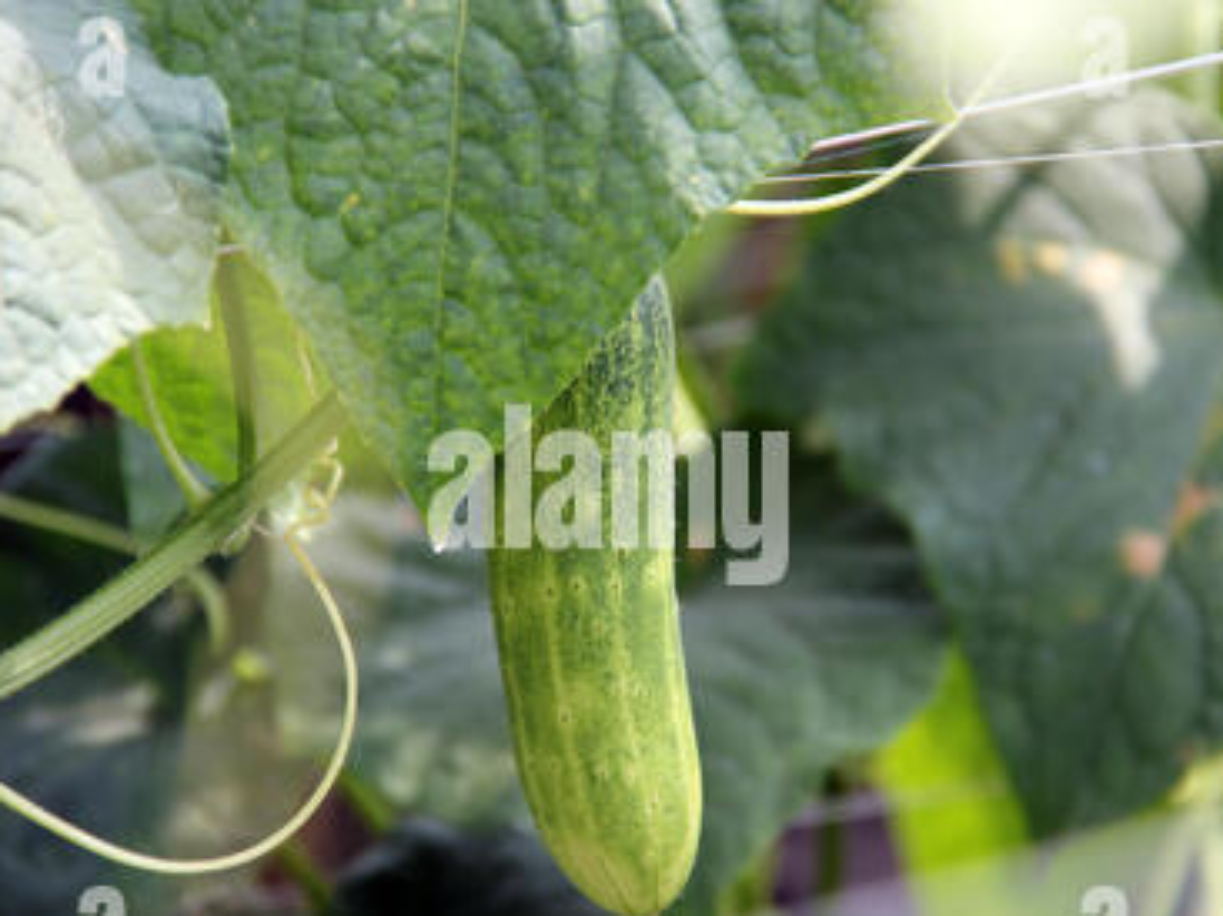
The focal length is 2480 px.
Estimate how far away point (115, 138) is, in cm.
44.0
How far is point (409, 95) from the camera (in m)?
0.446
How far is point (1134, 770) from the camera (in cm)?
72.0
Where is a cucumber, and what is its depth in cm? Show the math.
Pixel: (603, 660)
Edge pixels: (609, 907), (656, 279)
Span in the image = sqrt((656 - 609)**2 + (907 - 279)**2) = 630 px
True span ~ 12.5 cm
Depth = focal length * true span / span in the image = 2480 * 12.5 / 630 = 49.2 cm
